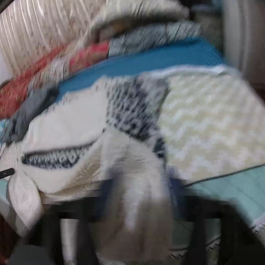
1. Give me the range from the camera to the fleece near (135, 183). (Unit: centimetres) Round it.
15 centimetres
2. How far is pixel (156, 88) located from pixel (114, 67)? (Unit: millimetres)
341 millimetres
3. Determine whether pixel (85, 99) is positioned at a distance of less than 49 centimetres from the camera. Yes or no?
yes
